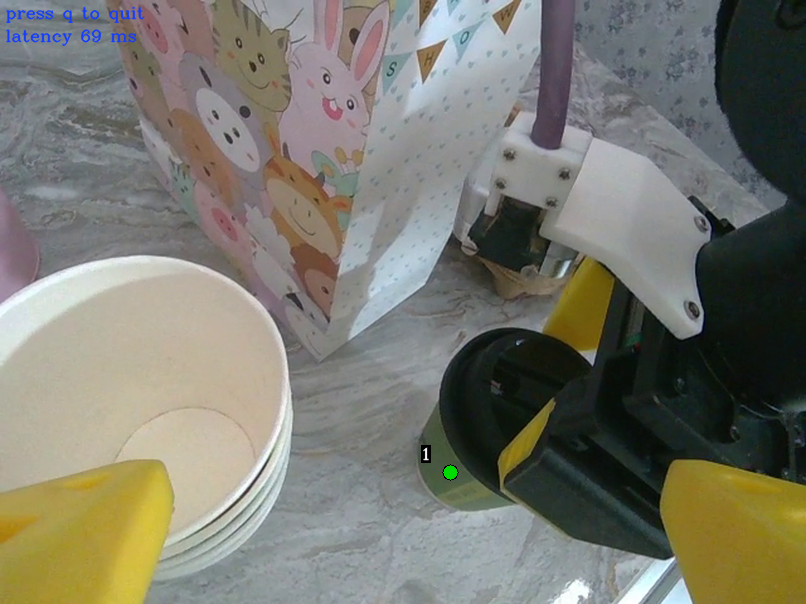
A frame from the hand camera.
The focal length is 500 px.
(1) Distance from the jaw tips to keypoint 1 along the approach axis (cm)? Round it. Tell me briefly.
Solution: 12 centimetres ahead.
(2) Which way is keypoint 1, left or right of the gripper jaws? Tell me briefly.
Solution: Right for keypoint 1.
